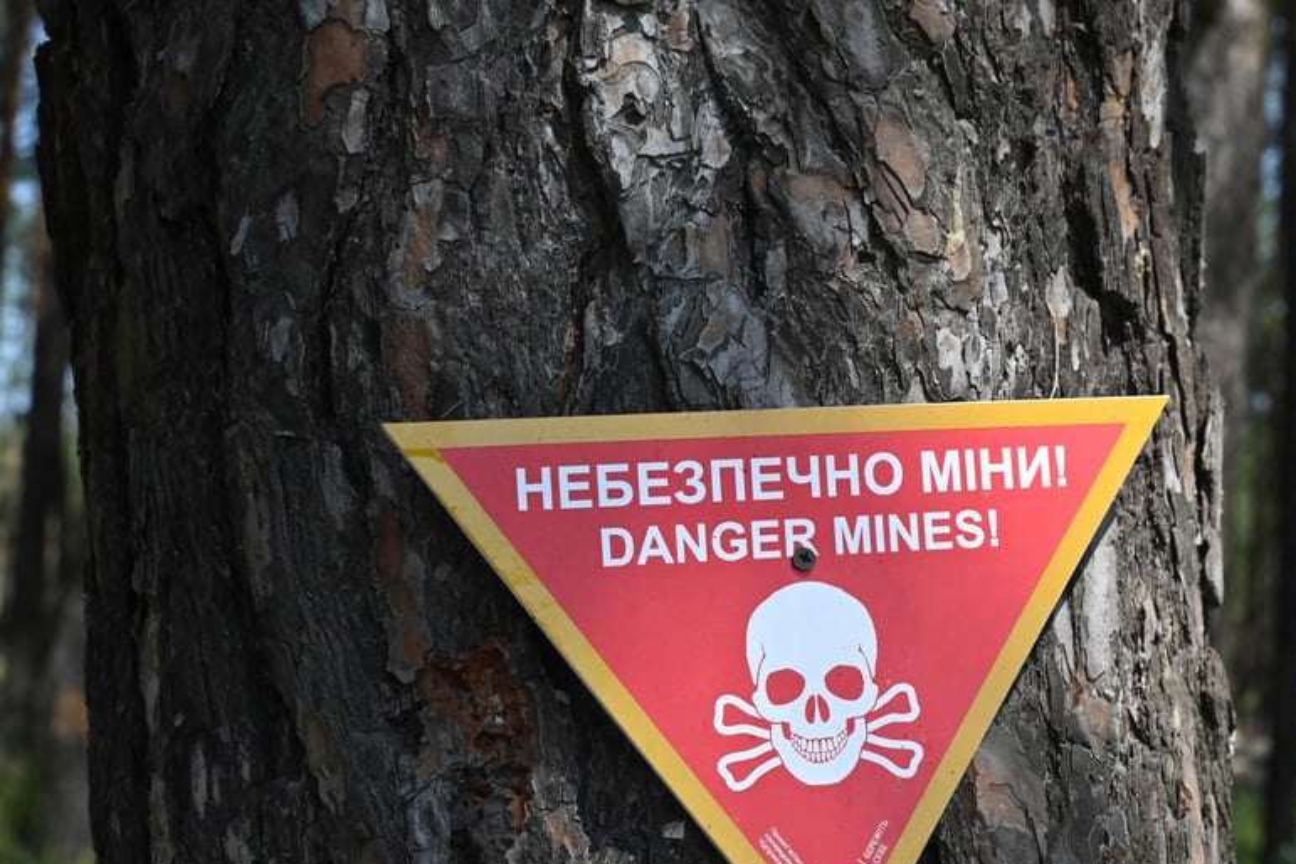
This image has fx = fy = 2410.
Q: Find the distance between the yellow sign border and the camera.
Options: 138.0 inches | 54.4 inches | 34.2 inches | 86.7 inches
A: 34.2 inches
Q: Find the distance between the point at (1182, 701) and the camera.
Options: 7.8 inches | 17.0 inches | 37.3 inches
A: 37.3 inches
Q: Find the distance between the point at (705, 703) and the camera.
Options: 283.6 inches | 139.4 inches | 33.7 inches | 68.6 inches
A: 33.7 inches
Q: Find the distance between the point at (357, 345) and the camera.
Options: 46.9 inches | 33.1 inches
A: 33.1 inches
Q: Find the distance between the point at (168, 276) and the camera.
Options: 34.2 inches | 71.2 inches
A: 34.2 inches
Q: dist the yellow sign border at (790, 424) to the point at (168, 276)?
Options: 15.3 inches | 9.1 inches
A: 9.1 inches
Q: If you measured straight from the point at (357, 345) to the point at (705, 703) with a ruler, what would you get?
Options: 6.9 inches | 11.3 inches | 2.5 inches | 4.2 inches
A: 6.9 inches
